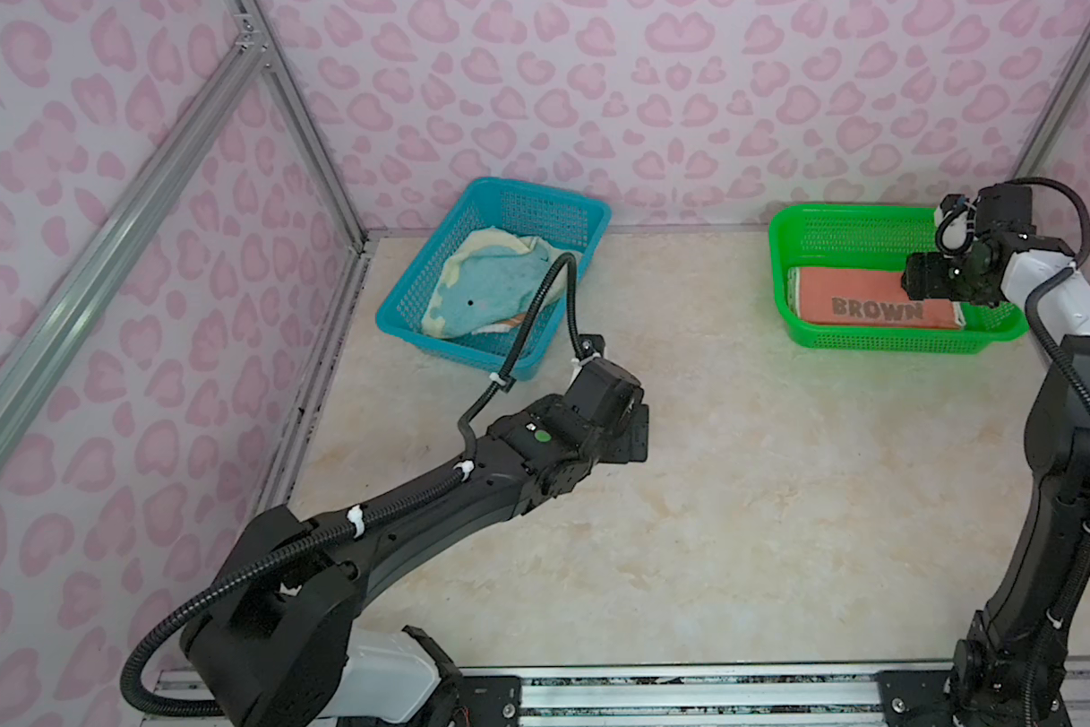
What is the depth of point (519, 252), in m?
1.129
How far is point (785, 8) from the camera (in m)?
0.956
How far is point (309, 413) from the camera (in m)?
1.027
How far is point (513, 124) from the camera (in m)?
1.102
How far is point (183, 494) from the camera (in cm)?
82.8
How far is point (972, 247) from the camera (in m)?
0.762
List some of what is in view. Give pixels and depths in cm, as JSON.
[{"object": "left diagonal aluminium strut", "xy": [33, 367], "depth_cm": 58.1}]
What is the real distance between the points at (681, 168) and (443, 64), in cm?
42.0
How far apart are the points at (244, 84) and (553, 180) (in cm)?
48.4
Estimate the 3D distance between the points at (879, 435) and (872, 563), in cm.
19.0
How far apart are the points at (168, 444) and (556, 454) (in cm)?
53.9
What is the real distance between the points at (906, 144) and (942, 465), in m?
0.527
